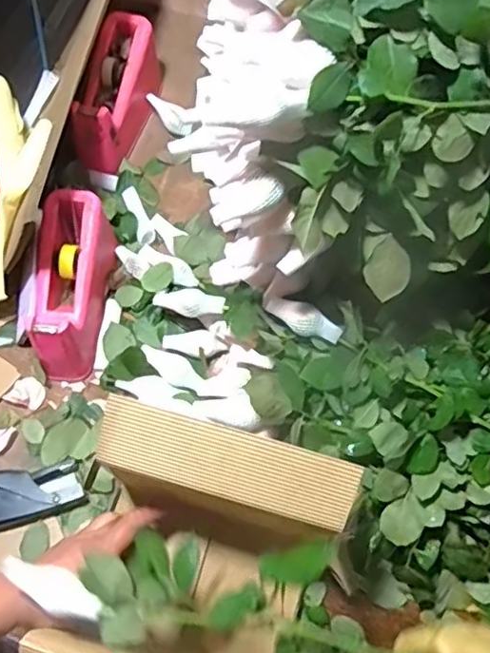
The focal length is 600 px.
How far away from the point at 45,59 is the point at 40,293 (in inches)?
15.69

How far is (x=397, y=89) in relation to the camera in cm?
45.3

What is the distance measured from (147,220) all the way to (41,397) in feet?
0.86

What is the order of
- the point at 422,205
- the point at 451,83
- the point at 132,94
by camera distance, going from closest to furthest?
the point at 451,83 < the point at 422,205 < the point at 132,94

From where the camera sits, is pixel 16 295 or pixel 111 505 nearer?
pixel 111 505

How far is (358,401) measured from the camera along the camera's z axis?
60.1 centimetres

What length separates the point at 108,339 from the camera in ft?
2.32

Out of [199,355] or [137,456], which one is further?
[199,355]

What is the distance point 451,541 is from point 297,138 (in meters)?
0.43

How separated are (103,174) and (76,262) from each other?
0.595 ft

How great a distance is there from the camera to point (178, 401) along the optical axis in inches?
25.66

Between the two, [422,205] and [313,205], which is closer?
[313,205]

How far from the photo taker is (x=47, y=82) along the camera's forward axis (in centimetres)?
87.2

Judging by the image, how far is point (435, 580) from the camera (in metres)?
0.61

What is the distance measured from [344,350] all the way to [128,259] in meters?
0.29

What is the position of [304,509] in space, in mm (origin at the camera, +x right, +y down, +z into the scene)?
(48, 147, 476)

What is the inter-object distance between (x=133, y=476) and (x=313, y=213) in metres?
0.32

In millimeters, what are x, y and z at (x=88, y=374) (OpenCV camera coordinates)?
(-186, 58, 699)

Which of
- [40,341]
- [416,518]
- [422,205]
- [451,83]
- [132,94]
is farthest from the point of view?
[132,94]

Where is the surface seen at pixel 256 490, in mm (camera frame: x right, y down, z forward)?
(9, 134, 480)

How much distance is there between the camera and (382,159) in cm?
46.7

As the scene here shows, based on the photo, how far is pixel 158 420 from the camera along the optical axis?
0.48m

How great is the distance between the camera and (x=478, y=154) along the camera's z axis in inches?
19.49
